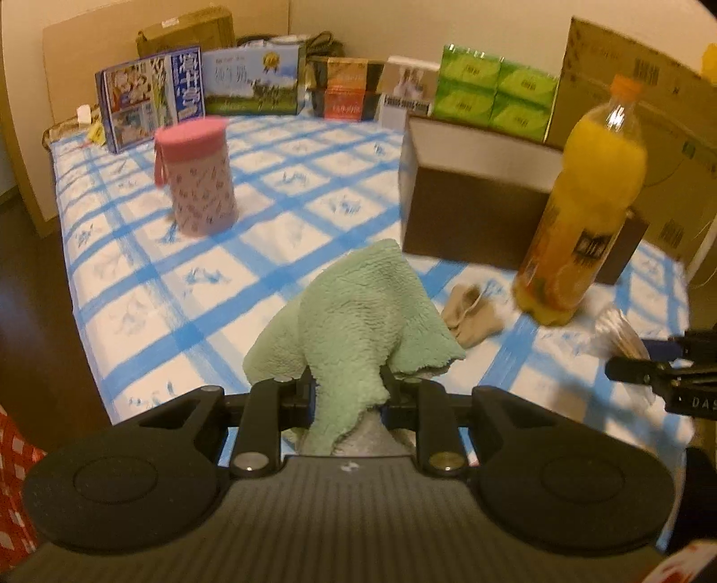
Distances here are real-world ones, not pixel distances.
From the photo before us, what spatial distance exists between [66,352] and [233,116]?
90.4 cm

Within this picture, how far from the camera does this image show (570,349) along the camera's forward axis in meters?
0.304

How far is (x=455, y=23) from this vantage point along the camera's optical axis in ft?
3.194

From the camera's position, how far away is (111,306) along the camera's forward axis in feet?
0.974

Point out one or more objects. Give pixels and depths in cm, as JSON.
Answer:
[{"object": "green towel", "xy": [359, 310], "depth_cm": 14.5}, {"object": "brown box", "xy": [470, 215], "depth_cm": 34.6}, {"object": "checked bedsheet", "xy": [180, 291], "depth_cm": 32.4}]

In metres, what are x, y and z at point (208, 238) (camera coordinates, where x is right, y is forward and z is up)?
(-0.178, 0.394, 0.057)

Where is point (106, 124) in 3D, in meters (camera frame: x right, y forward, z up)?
(-0.580, 0.572, 0.380)

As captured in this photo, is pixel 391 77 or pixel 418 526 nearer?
pixel 418 526

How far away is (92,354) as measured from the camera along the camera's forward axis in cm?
25.7

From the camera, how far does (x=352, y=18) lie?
4.043 ft

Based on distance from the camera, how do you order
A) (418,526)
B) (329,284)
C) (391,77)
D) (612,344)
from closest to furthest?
(418,526), (329,284), (612,344), (391,77)

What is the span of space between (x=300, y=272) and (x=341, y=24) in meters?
1.570

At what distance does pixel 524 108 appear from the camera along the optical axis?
57.9cm

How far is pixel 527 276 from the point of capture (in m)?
0.331

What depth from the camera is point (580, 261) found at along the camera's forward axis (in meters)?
0.270

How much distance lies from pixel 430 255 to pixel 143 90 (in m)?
0.759

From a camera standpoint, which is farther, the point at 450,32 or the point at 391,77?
the point at 450,32

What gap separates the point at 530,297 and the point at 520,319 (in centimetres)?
2.7
